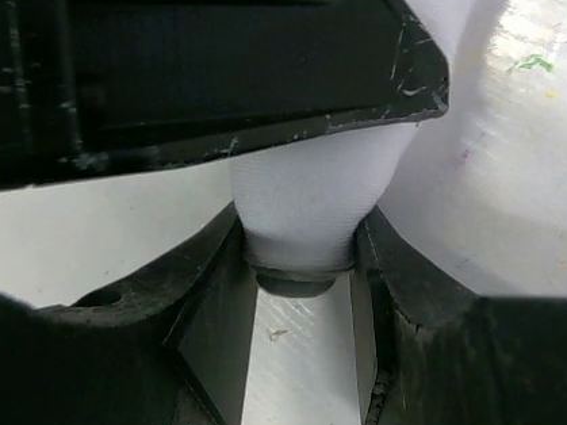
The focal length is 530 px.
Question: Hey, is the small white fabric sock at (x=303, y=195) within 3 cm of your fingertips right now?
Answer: no

